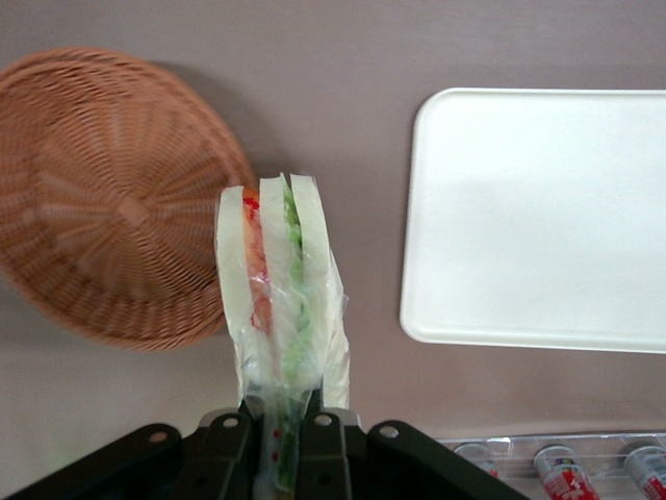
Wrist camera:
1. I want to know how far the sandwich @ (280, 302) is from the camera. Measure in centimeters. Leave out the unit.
15.0
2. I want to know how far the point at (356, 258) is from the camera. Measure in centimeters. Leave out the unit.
43.7
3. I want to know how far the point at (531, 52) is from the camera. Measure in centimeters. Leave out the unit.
34.8
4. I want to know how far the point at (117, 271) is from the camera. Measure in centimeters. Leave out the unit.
44.8
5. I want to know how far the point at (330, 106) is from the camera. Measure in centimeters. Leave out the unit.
37.9
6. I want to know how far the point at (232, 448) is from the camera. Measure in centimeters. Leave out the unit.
10.2
